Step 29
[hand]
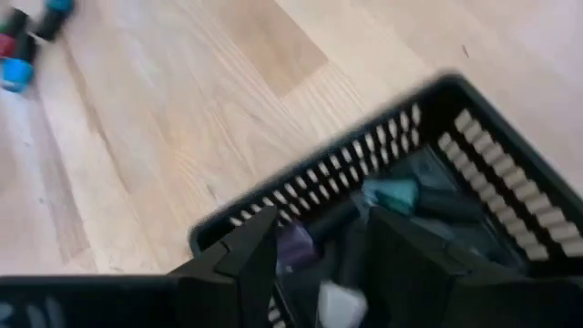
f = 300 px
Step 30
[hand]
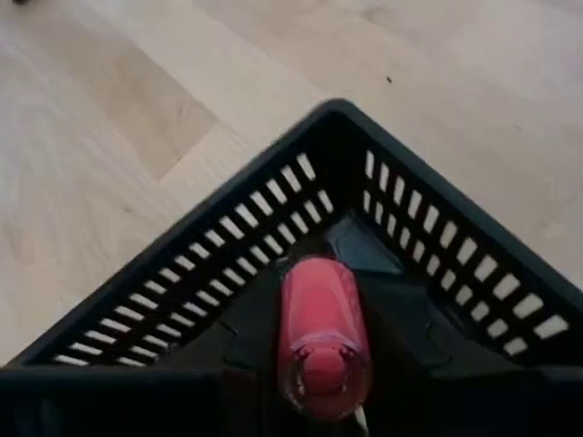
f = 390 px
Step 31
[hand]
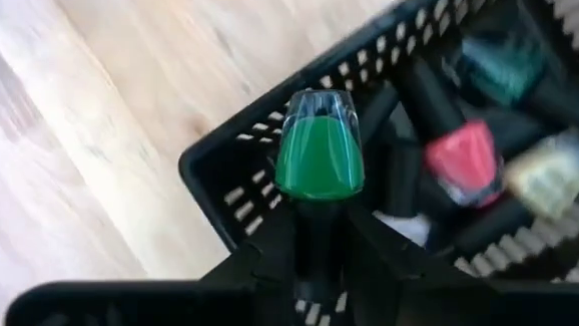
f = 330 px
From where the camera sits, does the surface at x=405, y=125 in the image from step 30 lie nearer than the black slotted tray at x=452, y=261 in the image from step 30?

No

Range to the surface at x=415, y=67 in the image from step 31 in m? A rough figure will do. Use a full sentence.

Relative to the camera, the surface at x=415, y=67 in the image from step 31 sits at a depth of 0.13m.

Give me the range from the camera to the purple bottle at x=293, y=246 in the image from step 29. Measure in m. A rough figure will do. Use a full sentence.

The depth at the purple bottle at x=293, y=246 in the image from step 29 is 0.17m.

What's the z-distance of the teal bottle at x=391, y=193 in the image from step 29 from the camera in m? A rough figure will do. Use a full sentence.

The range from the camera to the teal bottle at x=391, y=193 in the image from step 29 is 0.17m.

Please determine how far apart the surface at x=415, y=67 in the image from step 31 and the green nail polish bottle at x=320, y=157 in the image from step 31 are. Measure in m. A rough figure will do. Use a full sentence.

Going straight from the surface at x=415, y=67 in the image from step 31 to the green nail polish bottle at x=320, y=157 in the image from step 31 covers 0.07m.

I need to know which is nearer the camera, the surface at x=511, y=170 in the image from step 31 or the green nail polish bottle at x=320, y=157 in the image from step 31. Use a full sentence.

Between the green nail polish bottle at x=320, y=157 in the image from step 31 and the surface at x=511, y=170 in the image from step 31, the nearer to the camera turns out to be the green nail polish bottle at x=320, y=157 in the image from step 31.

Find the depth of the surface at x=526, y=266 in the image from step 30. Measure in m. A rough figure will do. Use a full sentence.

By my estimate, the surface at x=526, y=266 in the image from step 30 is 0.10m from the camera.

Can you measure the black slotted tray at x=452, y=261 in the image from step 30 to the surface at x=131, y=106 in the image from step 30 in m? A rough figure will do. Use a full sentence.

The surface at x=131, y=106 in the image from step 30 lies at a distance from the black slotted tray at x=452, y=261 in the image from step 30 of about 0.20m.

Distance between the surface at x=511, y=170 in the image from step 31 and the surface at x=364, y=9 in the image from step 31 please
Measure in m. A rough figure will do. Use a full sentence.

Between the surface at x=511, y=170 in the image from step 31 and the surface at x=364, y=9 in the image from step 31, the distance is 0.09m.

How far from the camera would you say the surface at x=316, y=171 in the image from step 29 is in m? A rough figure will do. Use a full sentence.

The z-distance from the camera to the surface at x=316, y=171 in the image from step 29 is 0.15m.

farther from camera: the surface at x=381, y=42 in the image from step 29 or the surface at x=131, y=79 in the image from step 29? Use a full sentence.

As for the surface at x=381, y=42 in the image from step 29 and the surface at x=131, y=79 in the image from step 29, the farther away is the surface at x=131, y=79 in the image from step 29.

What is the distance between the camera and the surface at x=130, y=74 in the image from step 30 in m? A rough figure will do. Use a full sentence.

The surface at x=130, y=74 in the image from step 30 lies at roughly 0.25m from the camera.

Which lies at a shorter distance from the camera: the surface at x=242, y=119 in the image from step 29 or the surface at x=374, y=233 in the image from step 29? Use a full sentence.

Comparing the surface at x=242, y=119 in the image from step 29 and the surface at x=374, y=233 in the image from step 29, the smaller distance from the camera belongs to the surface at x=374, y=233 in the image from step 29.

